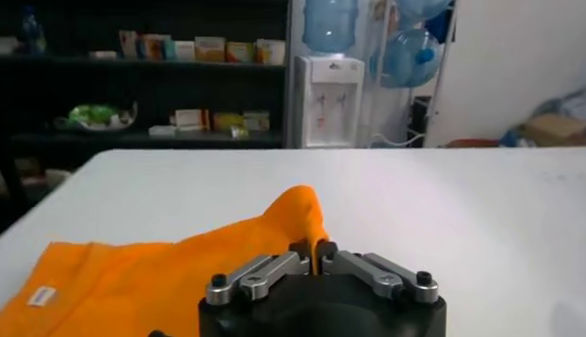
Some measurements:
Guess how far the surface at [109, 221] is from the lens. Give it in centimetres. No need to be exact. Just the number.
40

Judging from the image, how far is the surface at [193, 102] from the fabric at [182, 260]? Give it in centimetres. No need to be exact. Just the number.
166

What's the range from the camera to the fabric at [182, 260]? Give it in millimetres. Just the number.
291

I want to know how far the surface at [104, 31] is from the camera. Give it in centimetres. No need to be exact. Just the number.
163

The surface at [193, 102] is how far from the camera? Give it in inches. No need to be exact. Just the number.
71

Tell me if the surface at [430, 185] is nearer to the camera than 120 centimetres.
yes

